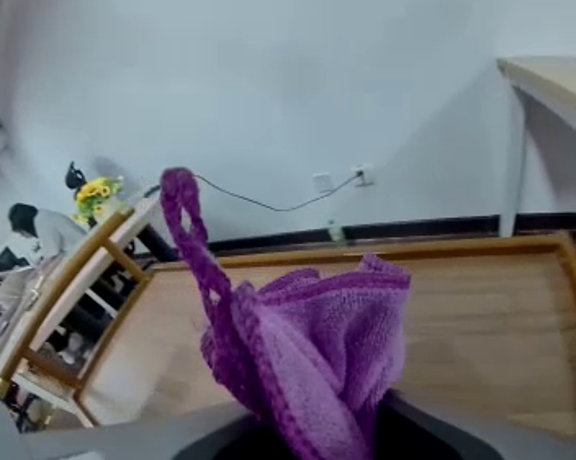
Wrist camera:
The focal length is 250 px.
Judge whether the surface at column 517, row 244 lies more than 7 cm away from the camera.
yes
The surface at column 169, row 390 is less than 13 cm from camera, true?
no
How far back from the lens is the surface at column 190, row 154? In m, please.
1.415 m
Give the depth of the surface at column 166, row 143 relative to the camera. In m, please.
1.433 m
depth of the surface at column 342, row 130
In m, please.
0.951 m
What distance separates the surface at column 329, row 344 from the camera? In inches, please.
3.2 in
